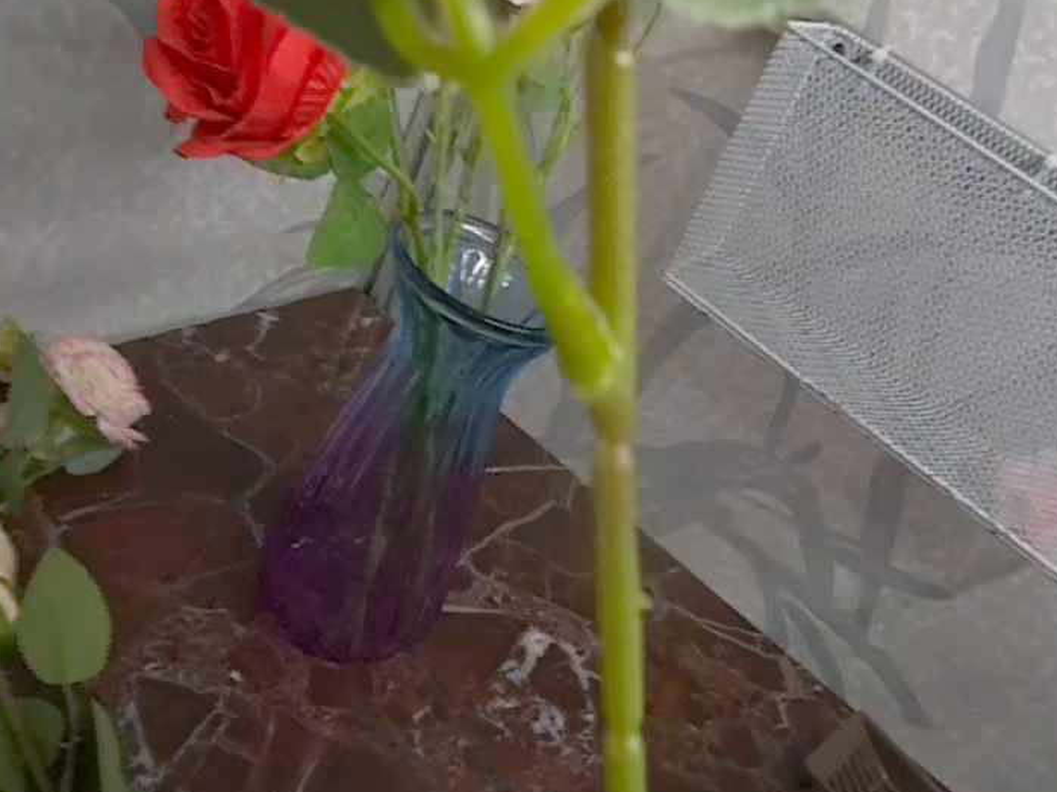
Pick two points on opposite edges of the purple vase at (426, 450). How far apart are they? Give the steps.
True size ≈ 7.7 cm
Endpoints: (339, 415), (480, 472)
Size in pixels = √((480 − 339)² + (472 − 415)²) = 152 px
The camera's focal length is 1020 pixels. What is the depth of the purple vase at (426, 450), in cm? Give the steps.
Depth = focal length × true size ÷ size in pixels = 1020 × 7.7 ÷ 152 = 51.7 cm
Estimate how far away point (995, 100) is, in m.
0.682
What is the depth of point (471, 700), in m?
0.583
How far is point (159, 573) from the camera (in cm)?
54.8
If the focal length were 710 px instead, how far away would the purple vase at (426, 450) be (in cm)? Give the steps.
Depth = focal length × true size ÷ size in pixels = 710 × 7.7 ÷ 152 = 36.0 cm
